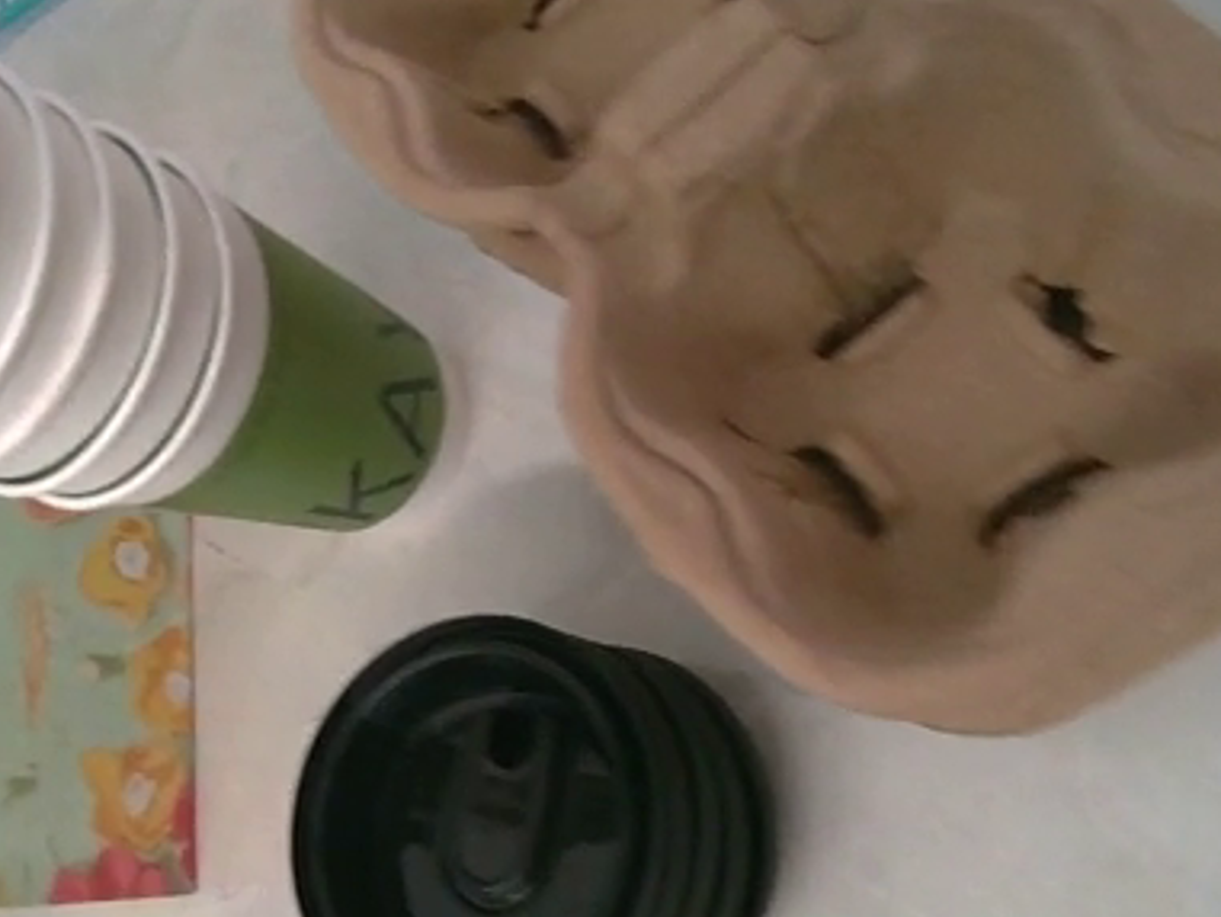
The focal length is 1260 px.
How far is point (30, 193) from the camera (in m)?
0.236
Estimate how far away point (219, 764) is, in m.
0.416
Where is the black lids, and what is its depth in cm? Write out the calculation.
Location: (533, 828)
Opposite edges: (293, 830), (773, 830)
Apparent size = 773 − 293 = 480 px
Actual size ≈ 11.1 cm
Depth = focal length × actual size / apparent size = 1260 × 11.1 / 480 = 29.1 cm
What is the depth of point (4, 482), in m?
0.285
